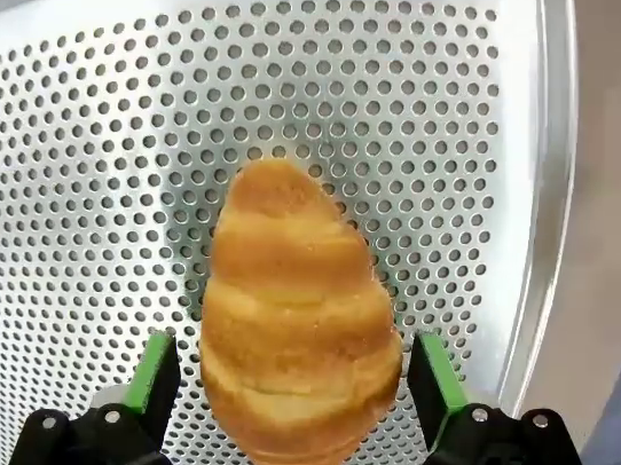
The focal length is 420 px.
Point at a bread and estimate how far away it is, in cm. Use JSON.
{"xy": [298, 321], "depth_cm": 11.2}
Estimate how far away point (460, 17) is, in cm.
12.3
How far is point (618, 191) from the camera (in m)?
0.144
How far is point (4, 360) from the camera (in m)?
0.171
